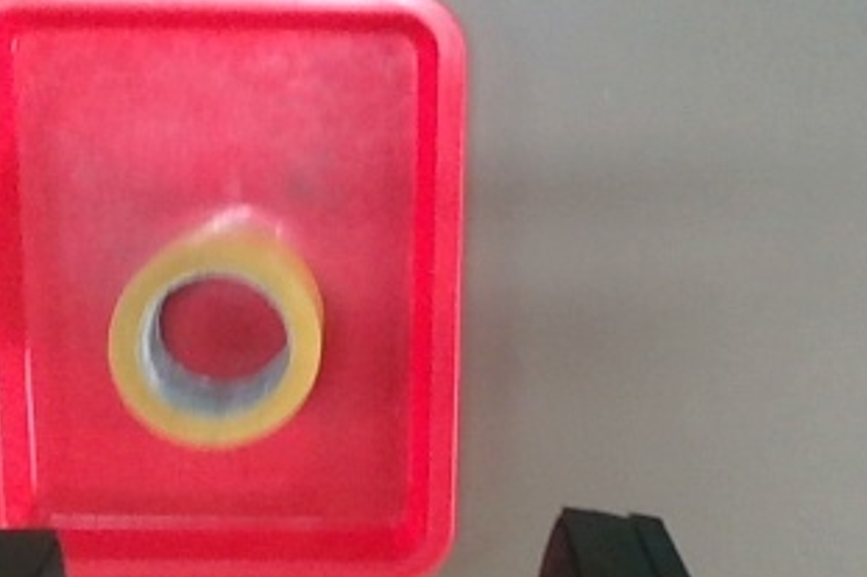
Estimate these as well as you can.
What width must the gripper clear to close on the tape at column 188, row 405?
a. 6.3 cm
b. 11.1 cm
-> b. 11.1 cm
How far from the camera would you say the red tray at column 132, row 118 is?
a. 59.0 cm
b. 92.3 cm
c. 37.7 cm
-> a. 59.0 cm
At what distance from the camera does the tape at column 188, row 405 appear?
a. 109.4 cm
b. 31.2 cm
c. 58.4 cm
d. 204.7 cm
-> c. 58.4 cm
